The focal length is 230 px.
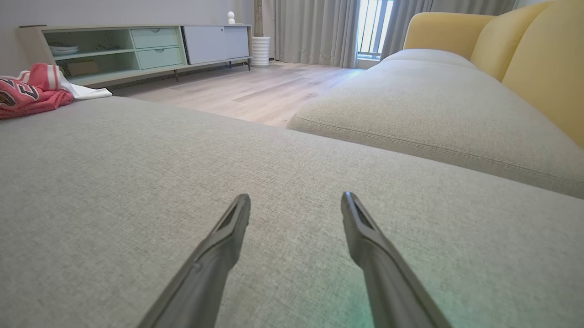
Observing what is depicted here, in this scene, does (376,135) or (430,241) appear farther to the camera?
(376,135)

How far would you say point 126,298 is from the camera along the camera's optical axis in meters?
0.096

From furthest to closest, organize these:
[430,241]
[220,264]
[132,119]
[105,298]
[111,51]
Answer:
1. [111,51]
2. [132,119]
3. [430,241]
4. [105,298]
5. [220,264]

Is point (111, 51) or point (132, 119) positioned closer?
point (132, 119)

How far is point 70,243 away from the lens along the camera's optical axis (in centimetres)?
11.9

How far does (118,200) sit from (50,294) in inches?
2.59

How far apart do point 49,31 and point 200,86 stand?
1.052 meters

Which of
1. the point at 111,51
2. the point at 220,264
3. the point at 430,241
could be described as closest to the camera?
the point at 220,264

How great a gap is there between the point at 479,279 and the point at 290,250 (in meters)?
0.097

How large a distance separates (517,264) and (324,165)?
0.141 meters

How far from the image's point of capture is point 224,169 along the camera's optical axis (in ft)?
0.609

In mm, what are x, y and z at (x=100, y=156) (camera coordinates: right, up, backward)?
(-175, 23, -200)

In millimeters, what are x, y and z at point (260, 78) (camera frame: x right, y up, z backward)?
(-355, 1163, -2499)

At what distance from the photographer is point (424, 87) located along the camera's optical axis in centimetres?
55.4

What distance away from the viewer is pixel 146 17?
1999 mm

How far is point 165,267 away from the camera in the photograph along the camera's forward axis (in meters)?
0.109

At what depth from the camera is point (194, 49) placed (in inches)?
83.25

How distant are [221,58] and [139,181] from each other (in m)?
2.727

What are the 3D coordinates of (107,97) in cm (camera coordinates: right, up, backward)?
(-38.9, 17.9, -46.1)

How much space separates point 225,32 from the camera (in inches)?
93.04

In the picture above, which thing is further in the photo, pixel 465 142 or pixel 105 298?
pixel 465 142

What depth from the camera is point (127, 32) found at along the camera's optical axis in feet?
5.365

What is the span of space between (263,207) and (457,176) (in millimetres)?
185
